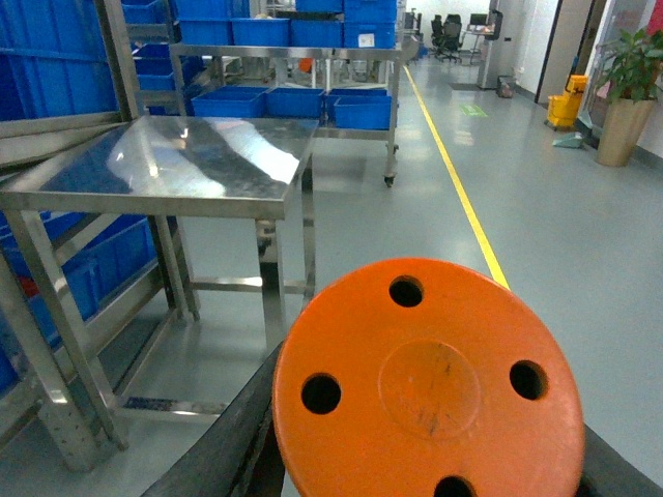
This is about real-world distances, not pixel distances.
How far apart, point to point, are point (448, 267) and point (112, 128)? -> ~130.7 centimeters
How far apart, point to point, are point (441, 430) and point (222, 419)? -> ~3.9 centimeters
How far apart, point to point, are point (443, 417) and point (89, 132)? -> ~123.8 centimeters
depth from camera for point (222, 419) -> ~7.6 centimeters
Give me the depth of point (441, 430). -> ~6.3 centimeters
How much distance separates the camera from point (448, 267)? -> ~7.0 centimeters
